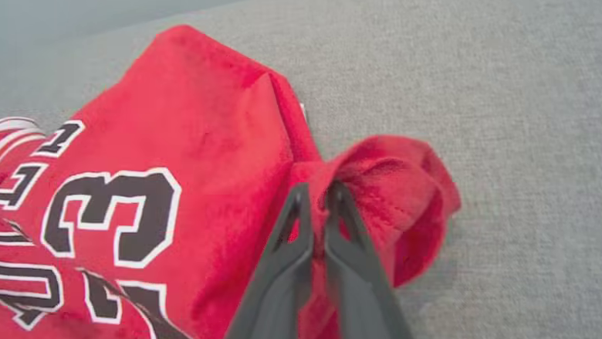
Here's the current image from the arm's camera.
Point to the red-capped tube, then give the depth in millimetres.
I can't tell, because I don't see any red-capped tube.
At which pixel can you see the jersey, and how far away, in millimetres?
<133, 211>, 165 mm
